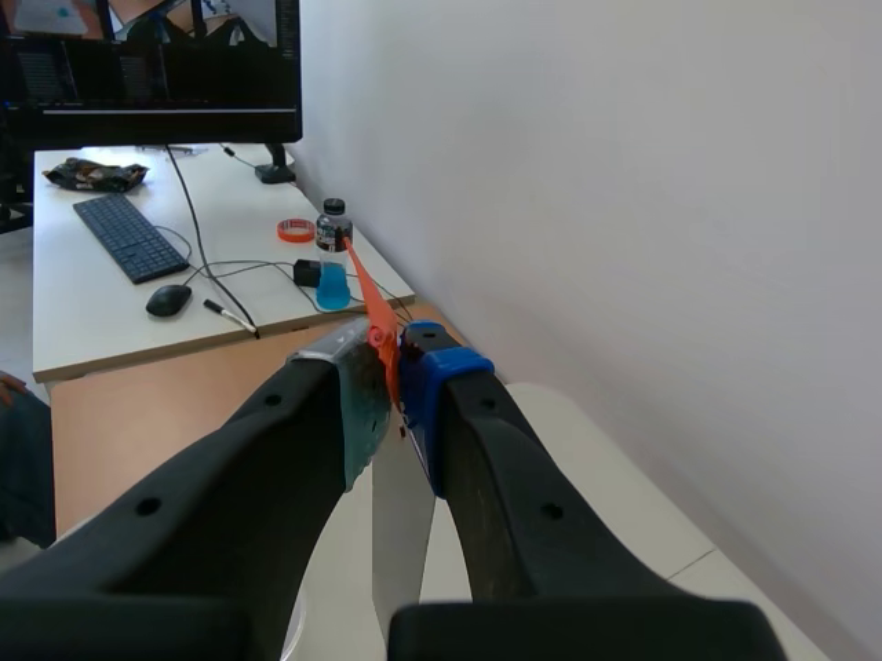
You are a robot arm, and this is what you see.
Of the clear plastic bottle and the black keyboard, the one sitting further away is the black keyboard.
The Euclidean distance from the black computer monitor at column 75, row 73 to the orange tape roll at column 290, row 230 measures 0.51 m.
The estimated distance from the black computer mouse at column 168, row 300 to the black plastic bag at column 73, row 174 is 0.64 m.
